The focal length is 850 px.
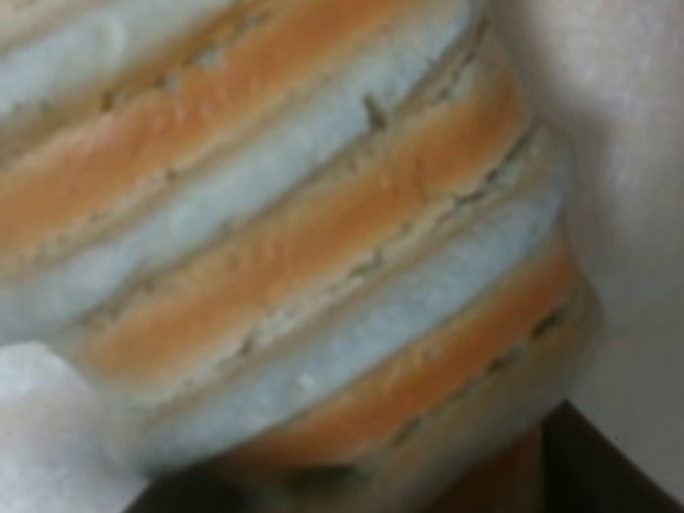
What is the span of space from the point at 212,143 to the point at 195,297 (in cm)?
1.5

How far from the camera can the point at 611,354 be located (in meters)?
0.125

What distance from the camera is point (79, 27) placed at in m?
0.074

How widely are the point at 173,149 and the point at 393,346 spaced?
2.8cm

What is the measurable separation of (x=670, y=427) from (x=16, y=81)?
10.3cm

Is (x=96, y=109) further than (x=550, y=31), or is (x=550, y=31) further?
(x=550, y=31)

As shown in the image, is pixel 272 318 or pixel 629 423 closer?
pixel 272 318

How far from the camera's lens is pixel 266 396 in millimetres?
82

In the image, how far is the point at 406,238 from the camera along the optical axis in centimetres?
8.2

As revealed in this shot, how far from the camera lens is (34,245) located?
0.080 m

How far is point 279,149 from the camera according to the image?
0.078 m

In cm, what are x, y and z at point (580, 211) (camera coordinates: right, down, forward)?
(3.3, -0.6, 11.7)

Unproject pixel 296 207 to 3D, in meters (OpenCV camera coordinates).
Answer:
(-0.004, -0.005, 0.080)

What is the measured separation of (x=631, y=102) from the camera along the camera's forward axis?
11.2cm

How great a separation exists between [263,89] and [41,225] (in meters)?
0.024

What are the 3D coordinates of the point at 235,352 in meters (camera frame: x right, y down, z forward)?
(-0.010, 0.009, 0.082)

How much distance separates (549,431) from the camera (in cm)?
9.5

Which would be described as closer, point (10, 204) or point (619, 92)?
point (10, 204)

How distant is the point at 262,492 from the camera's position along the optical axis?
0.284 ft
